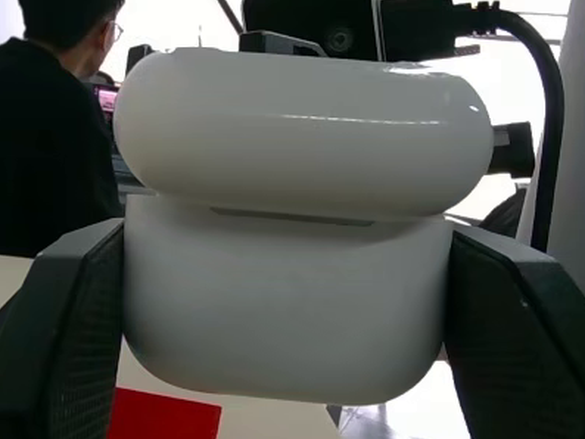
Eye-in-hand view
Which one is deeper in the image, point (x=327, y=276) or point (x=100, y=34)? point (x=100, y=34)
Looking at this photo, what's the depth of point (x=90, y=317)? roughly 0.072 metres
Is it the case that point (x=453, y=245) lies farther from the camera than point (x=335, y=31)? Yes or no? no
